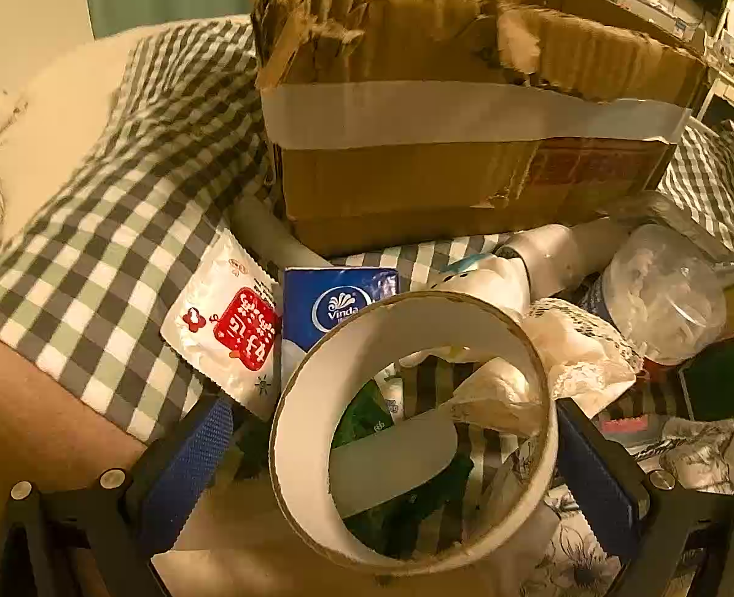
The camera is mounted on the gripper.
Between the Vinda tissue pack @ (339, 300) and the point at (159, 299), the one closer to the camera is the point at (159, 299).
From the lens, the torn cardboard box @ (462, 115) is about 139 millimetres away.
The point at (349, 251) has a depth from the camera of 207 millimetres.
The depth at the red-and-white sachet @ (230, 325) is 145 millimetres.
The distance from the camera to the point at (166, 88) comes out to 283 millimetres.
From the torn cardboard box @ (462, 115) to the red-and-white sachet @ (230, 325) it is 127 millimetres.
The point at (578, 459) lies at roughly 80 millimetres from the camera.
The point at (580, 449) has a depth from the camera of 80 millimetres.
